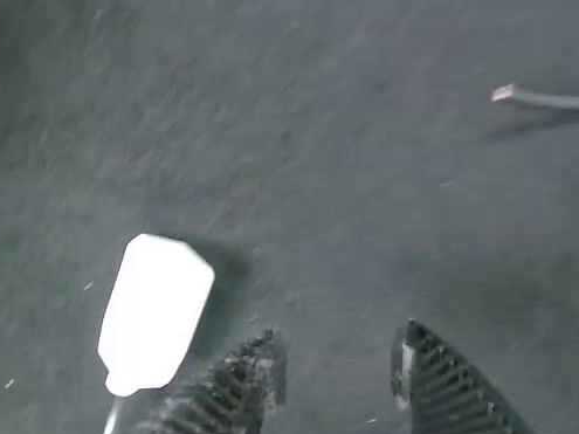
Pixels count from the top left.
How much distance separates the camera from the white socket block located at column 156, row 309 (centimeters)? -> 20.3 centimeters.
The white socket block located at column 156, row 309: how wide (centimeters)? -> 3.4 centimeters.
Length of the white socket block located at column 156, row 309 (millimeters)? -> 67 millimeters.
